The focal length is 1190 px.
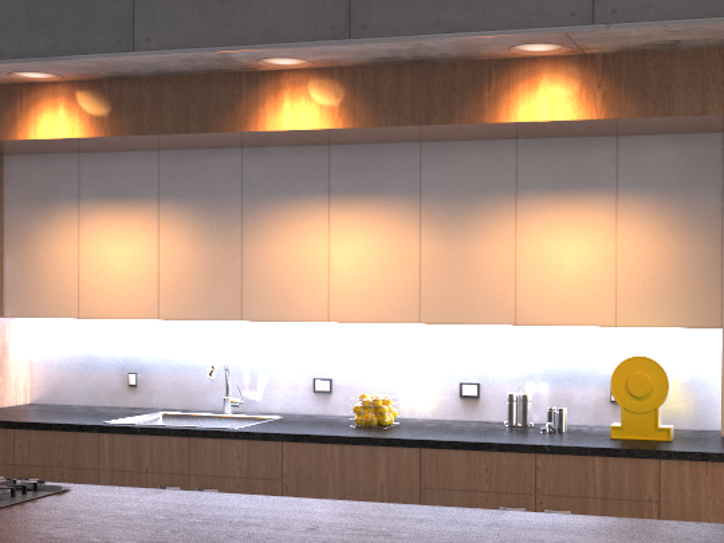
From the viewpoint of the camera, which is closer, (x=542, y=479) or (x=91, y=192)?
(x=542, y=479)

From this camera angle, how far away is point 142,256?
21.1 feet

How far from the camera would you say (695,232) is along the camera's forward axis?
17.6 ft

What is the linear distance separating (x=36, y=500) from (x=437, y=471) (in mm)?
1764

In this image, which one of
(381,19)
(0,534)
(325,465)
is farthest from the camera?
(325,465)

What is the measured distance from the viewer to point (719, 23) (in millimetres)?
4339

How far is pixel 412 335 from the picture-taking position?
6106 millimetres

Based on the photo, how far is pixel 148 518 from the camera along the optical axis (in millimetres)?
3918

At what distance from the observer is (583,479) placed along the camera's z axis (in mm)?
4982

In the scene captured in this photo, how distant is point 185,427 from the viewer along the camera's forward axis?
5755mm

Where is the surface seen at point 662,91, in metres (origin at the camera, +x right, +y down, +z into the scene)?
(1.25, -0.75, 4.89)

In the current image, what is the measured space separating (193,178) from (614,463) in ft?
8.88

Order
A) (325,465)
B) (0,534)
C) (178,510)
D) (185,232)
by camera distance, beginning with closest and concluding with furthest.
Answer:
(0,534) < (178,510) < (325,465) < (185,232)

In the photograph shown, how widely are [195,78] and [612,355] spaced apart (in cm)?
240

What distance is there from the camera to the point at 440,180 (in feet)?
19.1

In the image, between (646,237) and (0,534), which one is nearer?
(0,534)

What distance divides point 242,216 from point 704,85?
2501 mm

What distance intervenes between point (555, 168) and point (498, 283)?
62 cm

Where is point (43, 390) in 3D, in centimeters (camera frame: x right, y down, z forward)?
(-180, 68, 691)

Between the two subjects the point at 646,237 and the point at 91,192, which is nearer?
the point at 646,237

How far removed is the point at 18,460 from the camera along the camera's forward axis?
6028 millimetres

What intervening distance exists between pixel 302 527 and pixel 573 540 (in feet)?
2.80

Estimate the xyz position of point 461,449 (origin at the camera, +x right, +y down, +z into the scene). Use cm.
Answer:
(44, 78, 518)
